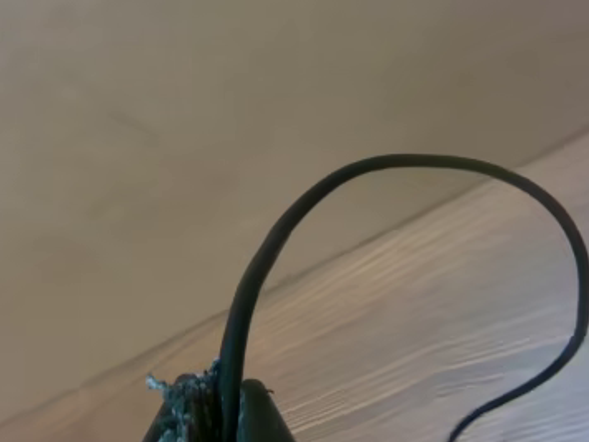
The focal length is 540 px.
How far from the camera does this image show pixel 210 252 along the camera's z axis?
551 millimetres

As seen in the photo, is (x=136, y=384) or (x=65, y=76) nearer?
(x=65, y=76)

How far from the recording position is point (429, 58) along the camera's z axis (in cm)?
41.1

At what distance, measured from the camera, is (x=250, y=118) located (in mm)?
425

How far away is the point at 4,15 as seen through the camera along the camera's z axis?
32.1 centimetres

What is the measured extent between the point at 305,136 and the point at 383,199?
0.118 meters

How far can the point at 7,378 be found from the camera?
694mm

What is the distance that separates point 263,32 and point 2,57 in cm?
18.0

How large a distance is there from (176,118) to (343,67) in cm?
13.3

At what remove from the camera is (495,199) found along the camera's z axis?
20.57 inches

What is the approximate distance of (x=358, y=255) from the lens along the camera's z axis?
1.899 ft

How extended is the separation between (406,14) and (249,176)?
184 millimetres

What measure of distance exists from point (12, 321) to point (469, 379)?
1.594ft

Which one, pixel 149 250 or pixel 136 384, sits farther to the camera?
pixel 136 384

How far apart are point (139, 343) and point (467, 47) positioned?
50.4 cm

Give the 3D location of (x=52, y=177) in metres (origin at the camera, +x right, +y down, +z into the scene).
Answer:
(-0.206, -0.037, 0.435)

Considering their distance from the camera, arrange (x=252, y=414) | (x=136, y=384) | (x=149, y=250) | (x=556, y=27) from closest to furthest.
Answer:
(x=252, y=414), (x=556, y=27), (x=149, y=250), (x=136, y=384)

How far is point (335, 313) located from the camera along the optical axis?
0.564 meters

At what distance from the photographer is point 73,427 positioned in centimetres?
71.4

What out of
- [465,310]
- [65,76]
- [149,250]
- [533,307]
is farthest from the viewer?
[149,250]

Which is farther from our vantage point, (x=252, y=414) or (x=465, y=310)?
(x=465, y=310)

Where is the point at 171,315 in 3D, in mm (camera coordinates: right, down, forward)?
(-148, 113, 632)

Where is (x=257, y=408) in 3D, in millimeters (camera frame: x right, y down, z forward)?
(-6, 27, 78)
